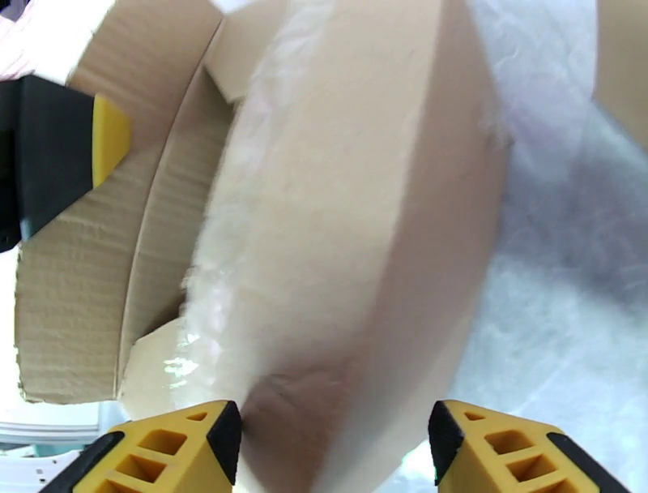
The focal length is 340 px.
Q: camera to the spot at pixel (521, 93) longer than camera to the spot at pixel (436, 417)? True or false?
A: true
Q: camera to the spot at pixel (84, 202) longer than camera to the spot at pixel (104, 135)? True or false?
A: true
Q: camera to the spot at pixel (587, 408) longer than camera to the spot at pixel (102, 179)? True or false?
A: true
